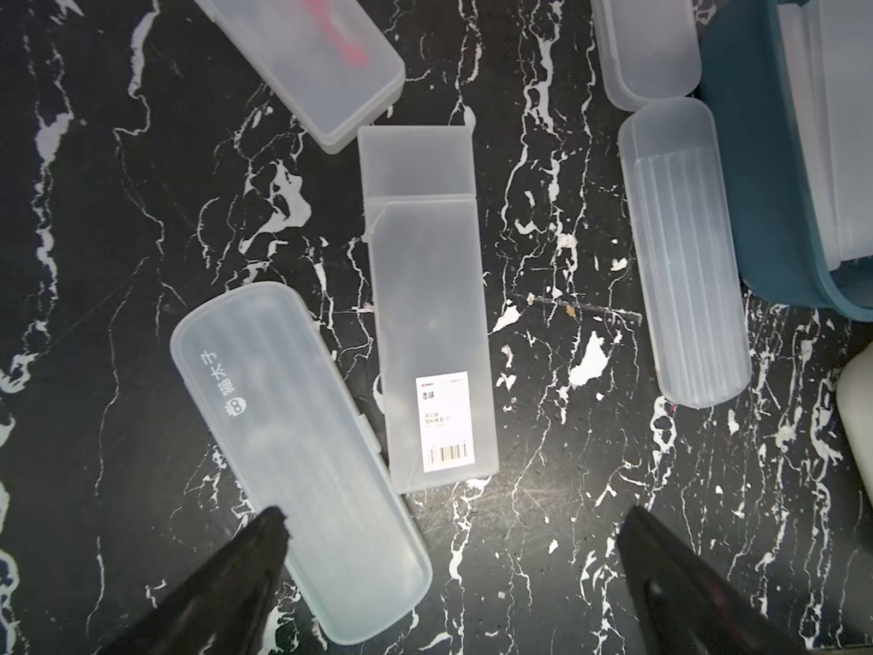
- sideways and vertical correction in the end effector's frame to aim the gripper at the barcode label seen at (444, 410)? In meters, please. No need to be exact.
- 0.01 meters to the left, 0.06 meters down
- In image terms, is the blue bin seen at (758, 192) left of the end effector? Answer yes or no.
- no
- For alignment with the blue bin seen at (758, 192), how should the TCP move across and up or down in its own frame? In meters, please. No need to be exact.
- 0.22 meters to the right, 0.05 meters up
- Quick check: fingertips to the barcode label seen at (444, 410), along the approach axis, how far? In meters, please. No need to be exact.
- 0.12 meters
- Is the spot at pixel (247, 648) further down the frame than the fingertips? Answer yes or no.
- yes
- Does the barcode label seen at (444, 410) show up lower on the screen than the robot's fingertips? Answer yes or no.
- no
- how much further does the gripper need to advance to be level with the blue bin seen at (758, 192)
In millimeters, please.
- 209 millimeters
